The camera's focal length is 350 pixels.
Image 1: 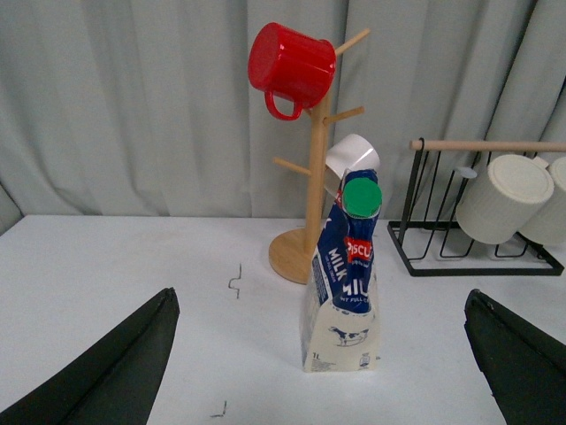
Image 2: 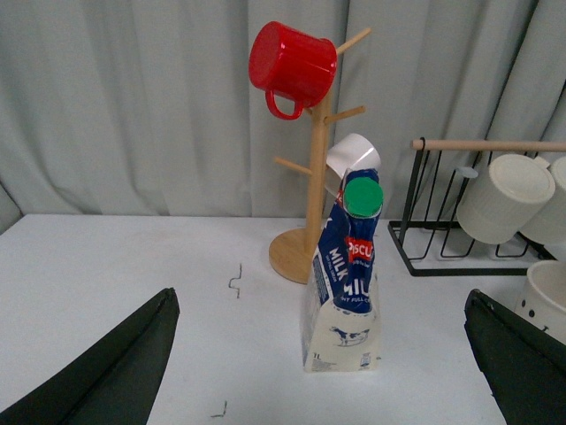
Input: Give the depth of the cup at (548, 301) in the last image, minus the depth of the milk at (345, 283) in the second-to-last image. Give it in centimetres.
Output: 8.0cm
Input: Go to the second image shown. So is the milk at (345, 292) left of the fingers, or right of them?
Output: right
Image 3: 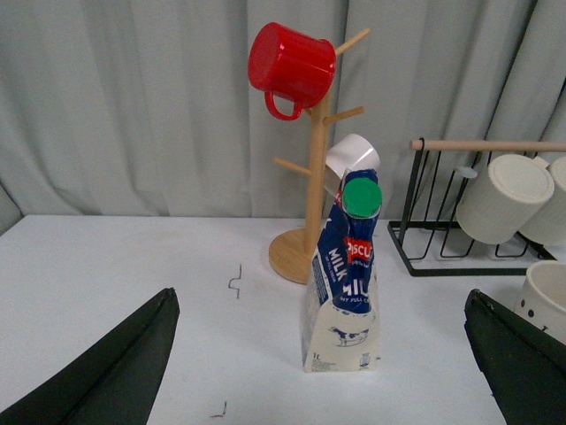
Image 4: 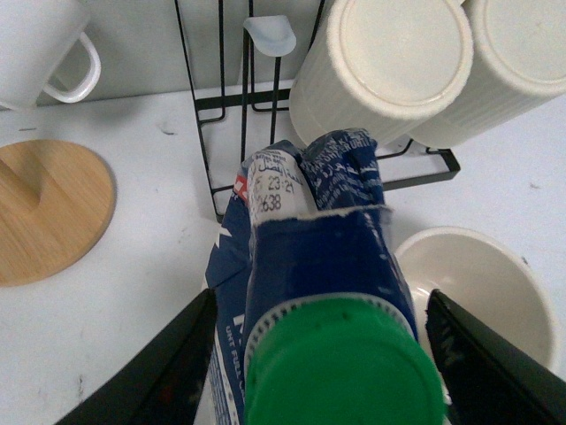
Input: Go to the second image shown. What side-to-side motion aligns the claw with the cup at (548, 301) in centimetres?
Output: right by 24.9cm
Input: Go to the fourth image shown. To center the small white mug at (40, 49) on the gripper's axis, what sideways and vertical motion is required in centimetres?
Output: left by 13.6cm and up by 5.4cm
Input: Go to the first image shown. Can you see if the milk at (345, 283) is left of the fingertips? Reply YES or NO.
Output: NO
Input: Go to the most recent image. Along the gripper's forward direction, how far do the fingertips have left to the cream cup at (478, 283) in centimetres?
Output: 9.8cm
